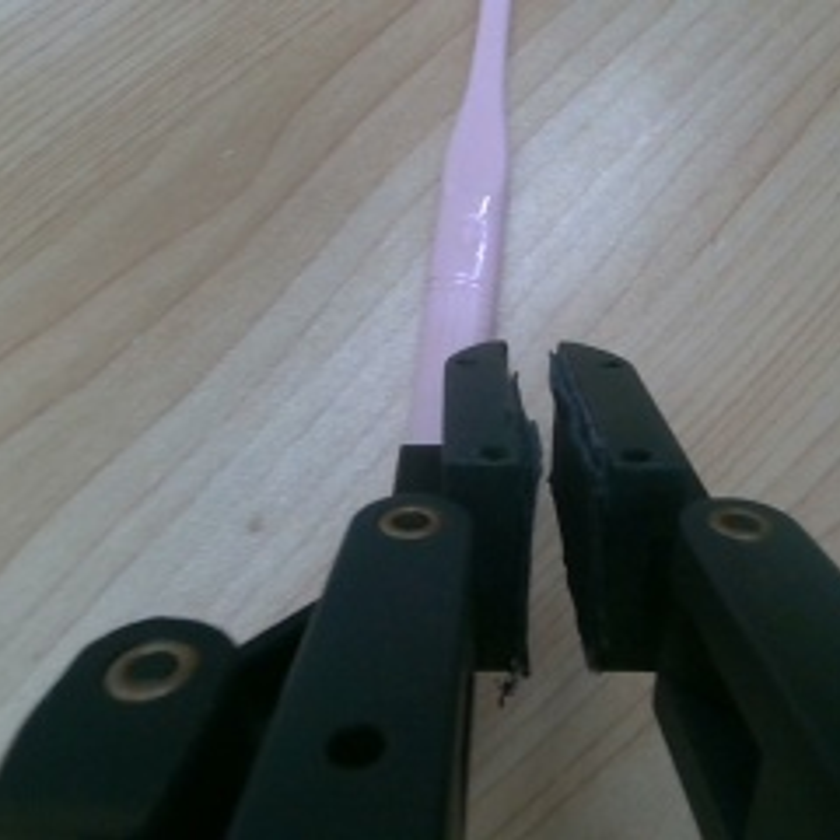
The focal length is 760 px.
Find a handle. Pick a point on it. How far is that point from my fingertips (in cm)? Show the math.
Where the fingertips would meet: pixel (551, 433), depth ≈ 11.2 cm
Handle: pixel (470, 194), depth ≈ 14.2 cm
Forward = object depth - fingertip depth = 14.2 - 11.2 = 3.0 cm
Right of the fingertips ≈ -1.2 cm
Down from the fingertips ≈ -4.4 cm
Total distance = √(forward² + right² + down²) = √(3.0² + (-1.2)² + (-4.4)²) = 5.5 cm
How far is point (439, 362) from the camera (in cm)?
13.4
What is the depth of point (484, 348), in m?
0.11
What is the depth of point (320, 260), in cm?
13.8
